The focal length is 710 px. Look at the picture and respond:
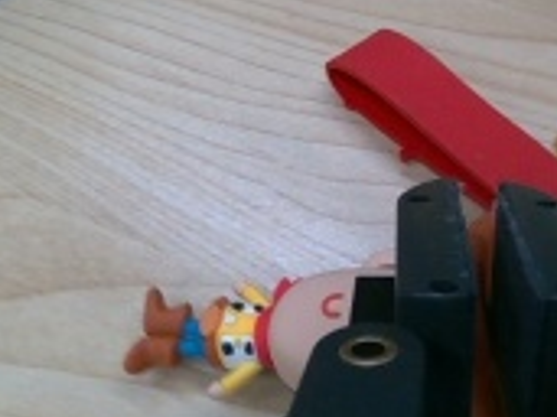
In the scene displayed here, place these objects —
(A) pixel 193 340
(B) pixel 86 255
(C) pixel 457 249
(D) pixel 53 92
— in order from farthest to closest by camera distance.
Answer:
(D) pixel 53 92, (B) pixel 86 255, (A) pixel 193 340, (C) pixel 457 249

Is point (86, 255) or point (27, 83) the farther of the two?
point (27, 83)

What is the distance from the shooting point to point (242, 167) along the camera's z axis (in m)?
0.161

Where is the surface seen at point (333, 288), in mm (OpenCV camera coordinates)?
(9, 13, 114)

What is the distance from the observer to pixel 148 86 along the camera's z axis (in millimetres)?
176

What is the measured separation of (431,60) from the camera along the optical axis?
15.2 centimetres

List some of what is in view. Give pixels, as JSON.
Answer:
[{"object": "keychain", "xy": [320, 324]}]

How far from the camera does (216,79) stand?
0.573 feet

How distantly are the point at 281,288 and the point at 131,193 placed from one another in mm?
49

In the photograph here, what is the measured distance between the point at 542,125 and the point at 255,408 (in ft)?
0.291

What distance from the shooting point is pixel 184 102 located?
0.565ft

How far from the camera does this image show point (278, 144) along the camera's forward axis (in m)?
0.163

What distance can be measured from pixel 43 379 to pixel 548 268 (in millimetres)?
100

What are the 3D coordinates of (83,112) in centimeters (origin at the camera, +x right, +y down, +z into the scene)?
(-4.4, -2.2, 17.4)

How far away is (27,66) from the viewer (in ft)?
0.604

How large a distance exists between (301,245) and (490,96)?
58 mm

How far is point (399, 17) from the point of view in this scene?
0.179 metres

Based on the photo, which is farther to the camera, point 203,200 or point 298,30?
point 298,30
